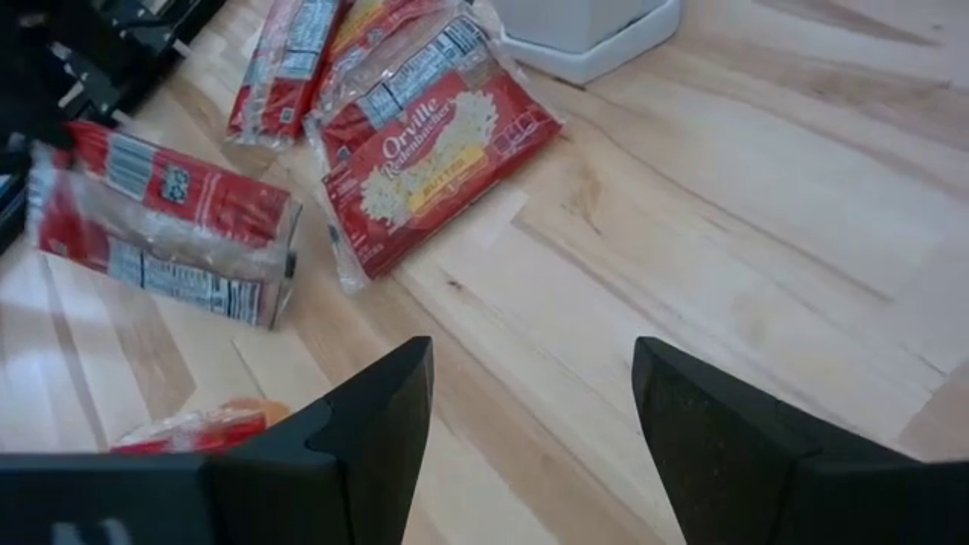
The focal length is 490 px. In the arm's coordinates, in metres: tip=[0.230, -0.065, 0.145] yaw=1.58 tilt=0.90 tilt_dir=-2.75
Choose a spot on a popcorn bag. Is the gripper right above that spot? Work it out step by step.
Popcorn bag: at (167, 221)
Spot straight below the gripper: (650, 444)
Gap right in the image ≈ -0.275 m
Gap up in the image ≈ 0.144 m
Image right, in the arm's axes = (cos(yaw), sin(yaw)) = (cos(1.58), sin(1.58)) = (-0.009, 1.000)
Image up, in the arm's axes = (-sin(yaw), cos(yaw)) = (-1.000, -0.009)
Move = gap right × image right + gap up × image up = -0.275 × (-0.009, 1.000) + 0.144 × (-1.000, -0.009) = (-0.142, -0.276) m
Target = tip + move = (0.230, -0.065) + (-0.142, -0.276) = (0.088, -0.341) m
Distance to move = √((-0.142)² + (-0.276)²) = 0.310 m
Lined up (within 0.02 m)? 0.310 ≥ 0.02, so no
